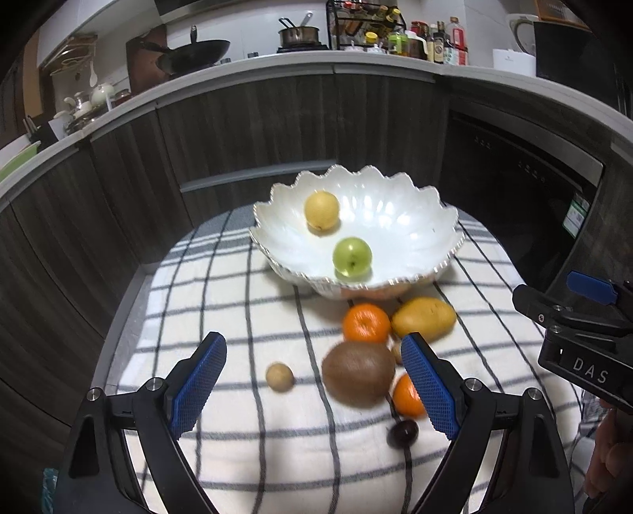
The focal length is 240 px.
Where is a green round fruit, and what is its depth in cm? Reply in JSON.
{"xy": [352, 254], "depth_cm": 27.5}
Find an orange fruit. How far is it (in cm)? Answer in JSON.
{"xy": [366, 322], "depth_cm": 22.1}
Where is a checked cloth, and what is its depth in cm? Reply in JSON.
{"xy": [262, 450], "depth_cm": 16.5}
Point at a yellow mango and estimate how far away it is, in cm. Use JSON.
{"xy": [429, 316], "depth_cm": 22.2}
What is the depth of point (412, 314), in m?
0.225
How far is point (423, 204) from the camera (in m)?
0.350
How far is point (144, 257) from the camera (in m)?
0.958
